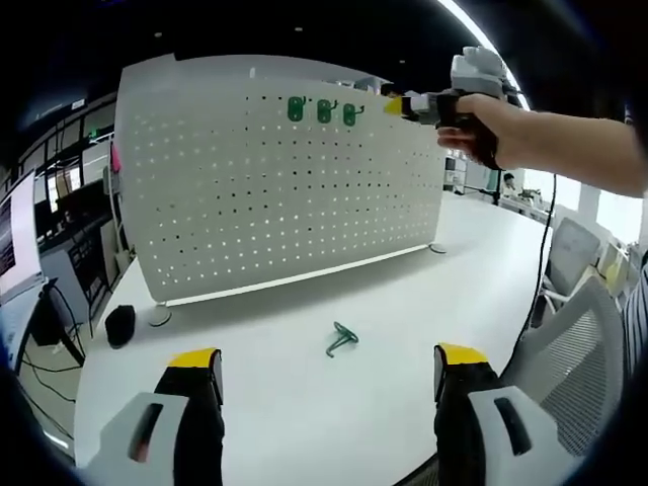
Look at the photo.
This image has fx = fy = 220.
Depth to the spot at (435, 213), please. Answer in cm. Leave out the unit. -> 54.4
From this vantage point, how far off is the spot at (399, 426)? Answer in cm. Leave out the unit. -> 15.6
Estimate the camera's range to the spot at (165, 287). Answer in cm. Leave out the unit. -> 29.9
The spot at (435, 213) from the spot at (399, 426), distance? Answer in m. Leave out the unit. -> 0.536
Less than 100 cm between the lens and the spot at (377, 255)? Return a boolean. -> true
